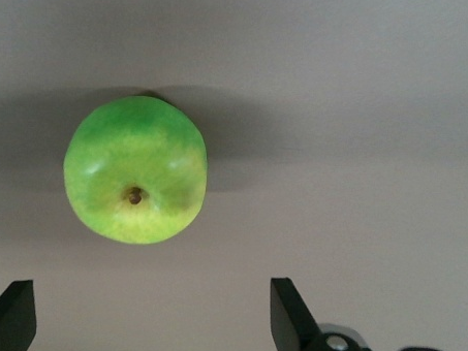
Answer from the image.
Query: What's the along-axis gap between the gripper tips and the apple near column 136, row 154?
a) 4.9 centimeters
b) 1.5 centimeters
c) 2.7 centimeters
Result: a) 4.9 centimeters
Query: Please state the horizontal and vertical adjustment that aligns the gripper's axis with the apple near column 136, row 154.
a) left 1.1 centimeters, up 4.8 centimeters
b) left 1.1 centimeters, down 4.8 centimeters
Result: a) left 1.1 centimeters, up 4.8 centimeters
